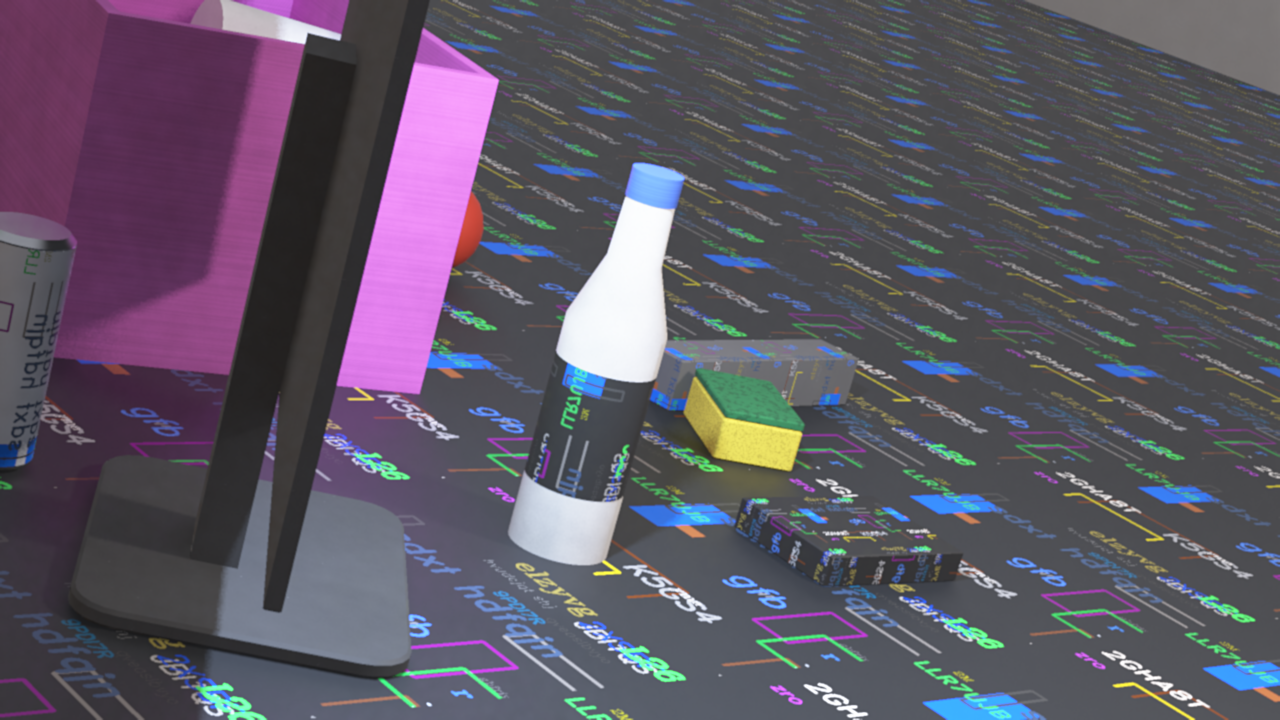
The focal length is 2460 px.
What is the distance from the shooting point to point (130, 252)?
1.531m

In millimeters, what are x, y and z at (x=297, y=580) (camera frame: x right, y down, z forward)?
(-177, 114, 1274)

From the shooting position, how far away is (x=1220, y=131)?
4157 mm

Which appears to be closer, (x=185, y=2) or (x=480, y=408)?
(x=480, y=408)

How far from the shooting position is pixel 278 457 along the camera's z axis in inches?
45.03

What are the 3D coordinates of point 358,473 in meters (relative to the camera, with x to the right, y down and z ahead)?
(-0.169, 0.068, 1.479)

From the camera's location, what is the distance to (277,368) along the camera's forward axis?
1238 millimetres

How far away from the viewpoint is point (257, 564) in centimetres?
128.0

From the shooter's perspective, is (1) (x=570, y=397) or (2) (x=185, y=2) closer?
(1) (x=570, y=397)

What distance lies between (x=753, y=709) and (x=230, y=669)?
0.933 ft

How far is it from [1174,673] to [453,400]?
0.505 meters

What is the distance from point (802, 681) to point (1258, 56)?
392.5 cm

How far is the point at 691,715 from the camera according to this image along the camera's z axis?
49.92 inches

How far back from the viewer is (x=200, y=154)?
1.527 m

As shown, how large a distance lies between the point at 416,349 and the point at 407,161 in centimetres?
13.2

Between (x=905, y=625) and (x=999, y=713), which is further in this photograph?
(x=905, y=625)

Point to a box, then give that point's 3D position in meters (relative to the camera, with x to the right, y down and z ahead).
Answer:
[761, 360], at (0.090, 0.000, 1.819)

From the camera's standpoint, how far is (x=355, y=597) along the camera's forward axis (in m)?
1.273

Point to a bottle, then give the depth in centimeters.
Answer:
(600,385), 139.7 centimeters
